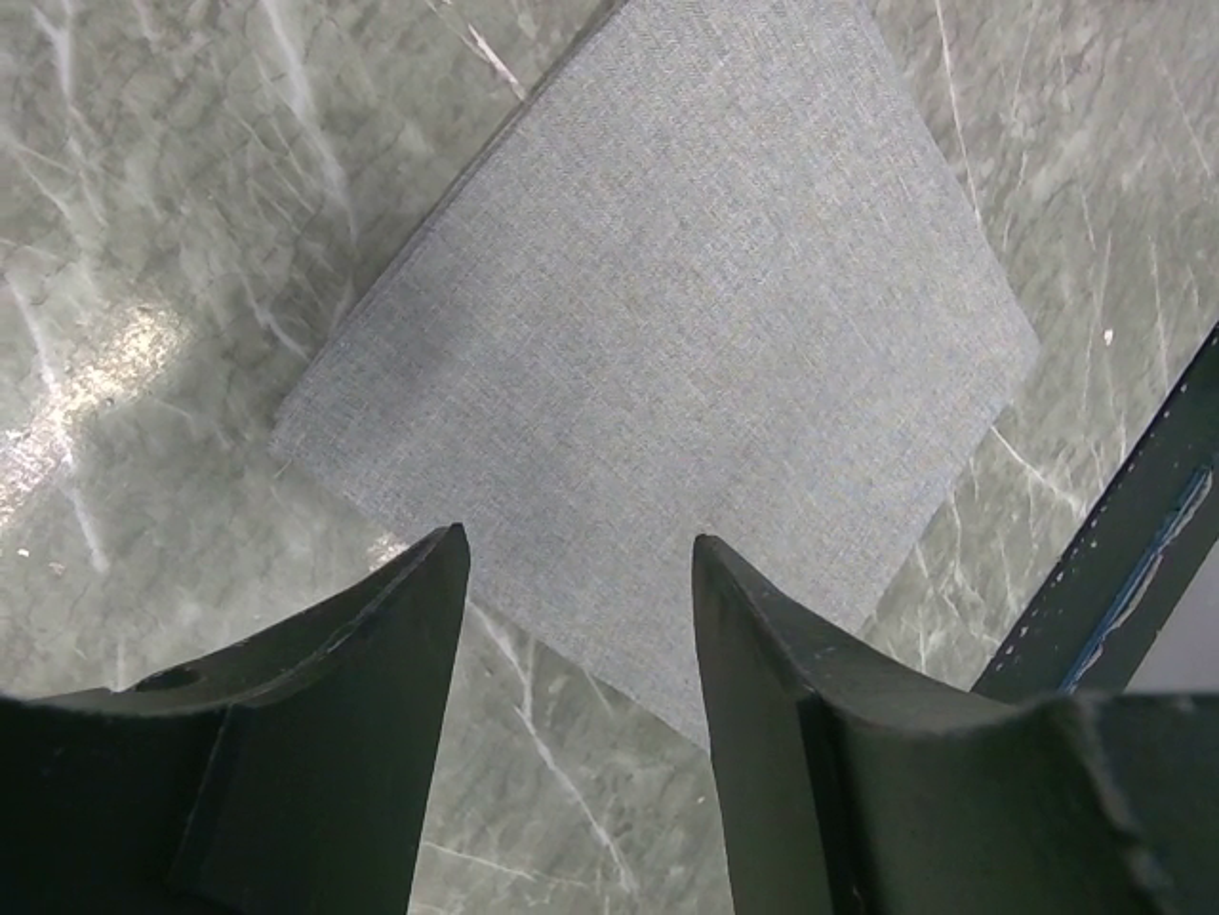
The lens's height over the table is 9.7 in.
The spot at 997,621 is 0.0 in above the table.
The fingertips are 4.5 in off the table.
